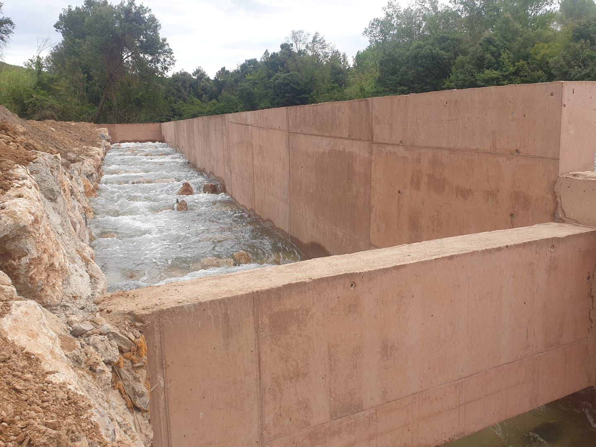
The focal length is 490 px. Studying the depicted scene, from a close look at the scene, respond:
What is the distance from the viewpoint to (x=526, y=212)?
4676mm

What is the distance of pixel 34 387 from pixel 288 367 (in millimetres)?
1560

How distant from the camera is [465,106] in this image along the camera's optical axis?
5266 millimetres

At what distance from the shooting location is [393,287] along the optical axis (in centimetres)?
329

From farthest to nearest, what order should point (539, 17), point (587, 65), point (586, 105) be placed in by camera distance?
point (539, 17)
point (587, 65)
point (586, 105)

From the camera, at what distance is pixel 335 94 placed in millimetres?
41750

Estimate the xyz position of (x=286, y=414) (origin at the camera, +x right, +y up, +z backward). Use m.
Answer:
(-0.07, -1.21, -3.08)

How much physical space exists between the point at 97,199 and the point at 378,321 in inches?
532

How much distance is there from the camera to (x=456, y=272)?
349cm

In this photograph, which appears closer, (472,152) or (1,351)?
(1,351)

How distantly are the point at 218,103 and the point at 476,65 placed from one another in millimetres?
35805

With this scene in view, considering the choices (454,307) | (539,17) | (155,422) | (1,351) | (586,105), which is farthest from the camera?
(539,17)

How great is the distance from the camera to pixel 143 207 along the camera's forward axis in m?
14.4

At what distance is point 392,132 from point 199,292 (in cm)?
439

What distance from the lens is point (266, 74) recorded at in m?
51.4

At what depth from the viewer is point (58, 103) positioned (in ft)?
119

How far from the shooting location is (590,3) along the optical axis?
36.8 m

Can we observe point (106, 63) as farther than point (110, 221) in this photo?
Yes

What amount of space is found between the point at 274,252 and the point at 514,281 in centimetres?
657

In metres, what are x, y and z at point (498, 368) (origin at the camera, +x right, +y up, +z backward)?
(1.56, -1.13, -3.80)

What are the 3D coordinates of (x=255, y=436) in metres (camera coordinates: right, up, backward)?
(-0.26, -1.32, -3.02)

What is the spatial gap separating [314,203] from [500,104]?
15.5 ft
